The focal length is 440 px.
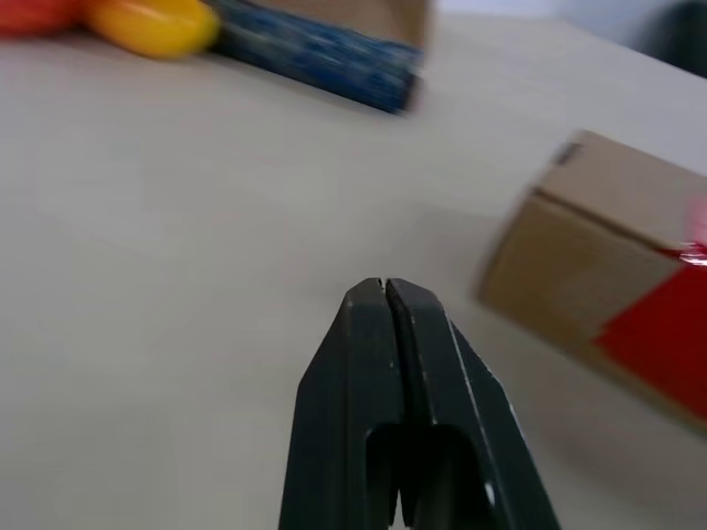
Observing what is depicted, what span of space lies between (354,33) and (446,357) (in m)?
0.291

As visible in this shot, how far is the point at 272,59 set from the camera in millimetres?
299

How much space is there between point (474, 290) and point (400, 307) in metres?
0.112

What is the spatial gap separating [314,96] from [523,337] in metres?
0.194

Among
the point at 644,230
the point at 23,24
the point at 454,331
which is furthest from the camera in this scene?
the point at 23,24

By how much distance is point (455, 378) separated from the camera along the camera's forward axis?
63 millimetres

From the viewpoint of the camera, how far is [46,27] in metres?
0.261

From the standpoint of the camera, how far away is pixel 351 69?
0.293 m

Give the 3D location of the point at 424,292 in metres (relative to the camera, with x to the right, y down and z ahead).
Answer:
(0.014, 0.005, 0.085)

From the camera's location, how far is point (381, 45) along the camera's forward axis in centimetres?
29.4

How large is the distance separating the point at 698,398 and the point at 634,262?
0.195 feet

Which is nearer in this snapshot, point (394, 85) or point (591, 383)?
point (591, 383)

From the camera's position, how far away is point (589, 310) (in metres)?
0.152

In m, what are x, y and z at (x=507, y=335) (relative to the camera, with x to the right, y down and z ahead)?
(0.060, 0.027, 0.169)

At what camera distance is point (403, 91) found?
0.969 feet

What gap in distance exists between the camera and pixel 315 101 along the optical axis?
0.887 feet

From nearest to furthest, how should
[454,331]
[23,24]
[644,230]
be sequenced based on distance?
1. [454,331]
2. [644,230]
3. [23,24]

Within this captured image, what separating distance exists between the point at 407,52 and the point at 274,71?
9.3cm

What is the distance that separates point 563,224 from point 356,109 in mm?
174

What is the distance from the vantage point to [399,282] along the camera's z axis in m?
0.090

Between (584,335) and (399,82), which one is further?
(399,82)

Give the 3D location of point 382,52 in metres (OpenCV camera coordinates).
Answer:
(0.019, -0.146, 0.292)

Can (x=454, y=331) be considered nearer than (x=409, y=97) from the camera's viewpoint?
Yes
